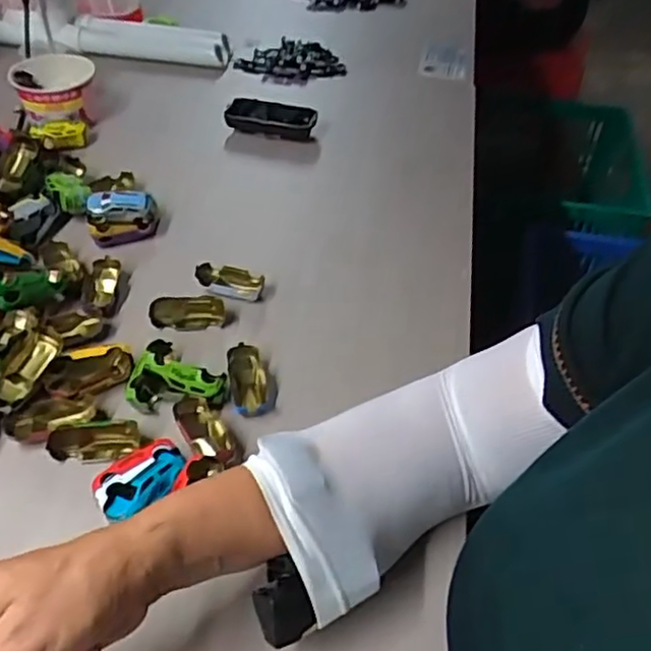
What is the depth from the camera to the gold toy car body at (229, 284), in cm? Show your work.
Edge pixels: (194, 274), (264, 289)
True size across the view ≈ 6.6 cm
Apparent size = √((264 - 194)² + (289 - 274)²) = 72 px
Focal length ≈ 670 px
Depth = focal length · true size / apparent size = 670 · 6.6 / 72 = 61.4 cm
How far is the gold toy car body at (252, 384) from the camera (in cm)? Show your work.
Edge pixels: (243, 342), (256, 417)
True size across the view ≈ 6.1 cm
Apparent size = √((256 - 243)² + (417 - 342)²) = 76 px
Depth = focal length · true size / apparent size = 670 · 6.1 / 76 = 53.8 cm
